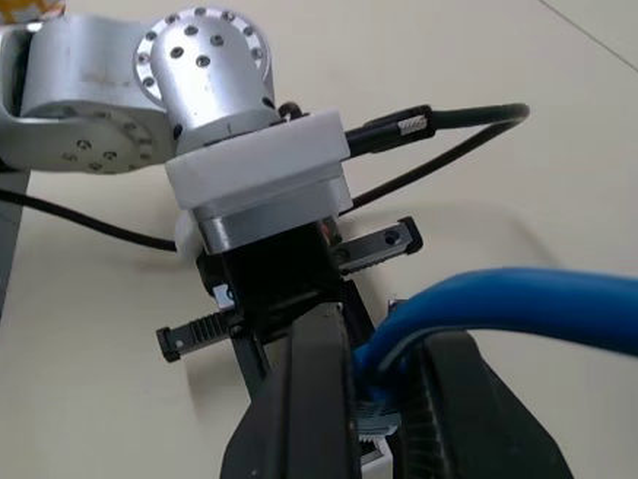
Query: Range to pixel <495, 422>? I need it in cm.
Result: 7 cm
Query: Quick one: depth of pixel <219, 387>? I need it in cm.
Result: 24 cm
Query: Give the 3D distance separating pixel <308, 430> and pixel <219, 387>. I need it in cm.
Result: 19 cm
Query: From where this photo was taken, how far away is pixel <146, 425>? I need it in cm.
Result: 23 cm
